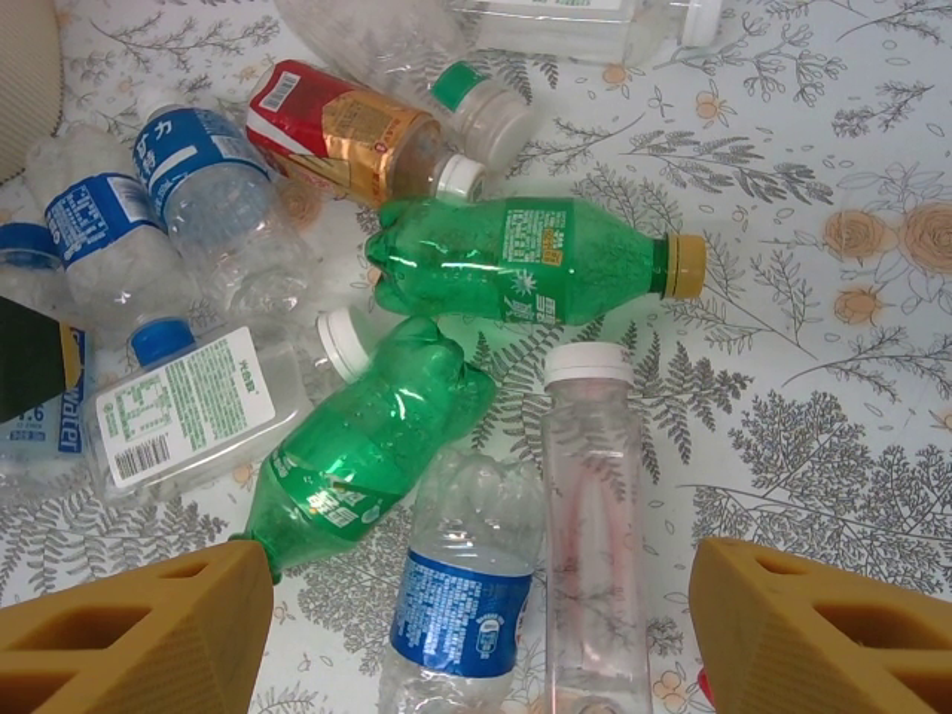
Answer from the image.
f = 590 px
Which half, bottom or top, does the gold cap near (686, 249) occupy after the frame is given a three-quarter turn clockwise?
A) bottom
B) top
B)

With the photo rotated by one half turn, is the gold cap near (686, 249) to the right or left of the green bottle near (507, 259)?
A) right
B) left
B)

If a claw at its widest opening fit the gold cap near (686, 249) with no room to spare, could it pick up the green bottle near (507, 259)?
A) no
B) yes
A)

From one position equally far from both, which of the green bottle near (507, 259) or the gold cap near (686, 249) would still fit entirely in the frame at a tighter zoom?
A) the gold cap
B) the green bottle
A)

